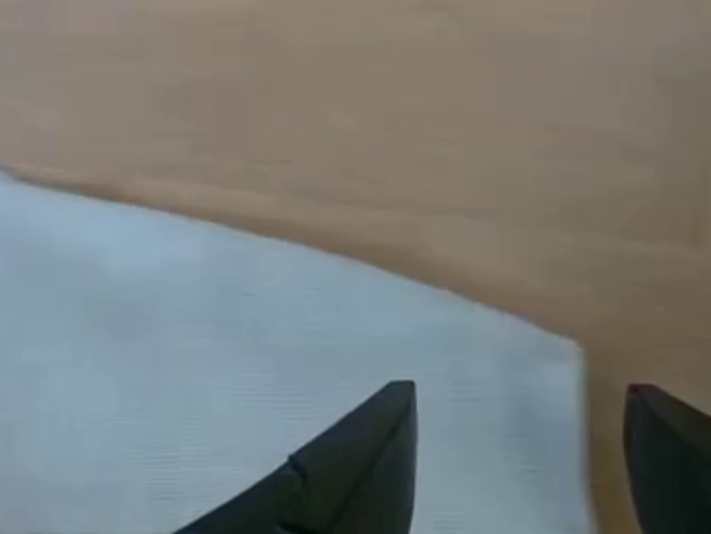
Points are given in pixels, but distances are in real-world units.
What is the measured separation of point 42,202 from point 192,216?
6.8 centimetres

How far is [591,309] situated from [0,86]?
0.691 ft

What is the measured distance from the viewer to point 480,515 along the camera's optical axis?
156 millimetres

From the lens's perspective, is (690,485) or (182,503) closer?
(690,485)

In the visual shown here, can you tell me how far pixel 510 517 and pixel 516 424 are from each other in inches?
0.97

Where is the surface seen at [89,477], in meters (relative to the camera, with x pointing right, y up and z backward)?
(-0.094, -0.076, -0.246)

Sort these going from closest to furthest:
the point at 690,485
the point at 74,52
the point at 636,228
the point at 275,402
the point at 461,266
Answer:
the point at 690,485
the point at 636,228
the point at 461,266
the point at 275,402
the point at 74,52

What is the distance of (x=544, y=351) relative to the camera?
0.14m

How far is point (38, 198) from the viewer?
0.24 m

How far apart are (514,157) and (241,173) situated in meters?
0.08

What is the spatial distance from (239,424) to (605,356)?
11.4 centimetres

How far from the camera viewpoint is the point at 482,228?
0.15 metres

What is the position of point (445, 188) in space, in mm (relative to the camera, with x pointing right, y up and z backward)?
(22, 19, -152)

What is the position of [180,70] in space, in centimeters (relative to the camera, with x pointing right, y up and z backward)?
(-4.8, 5.5, -19.4)

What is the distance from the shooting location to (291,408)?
188 millimetres

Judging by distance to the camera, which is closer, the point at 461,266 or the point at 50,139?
the point at 461,266

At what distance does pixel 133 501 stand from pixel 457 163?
6.64 inches

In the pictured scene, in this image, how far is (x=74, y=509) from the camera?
0.25 m

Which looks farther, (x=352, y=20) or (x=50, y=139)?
(x=50, y=139)

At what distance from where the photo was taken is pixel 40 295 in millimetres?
245

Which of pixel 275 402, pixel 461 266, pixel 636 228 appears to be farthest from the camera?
pixel 275 402

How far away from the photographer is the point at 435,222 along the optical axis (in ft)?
0.51

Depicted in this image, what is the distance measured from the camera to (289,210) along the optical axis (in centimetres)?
17.9
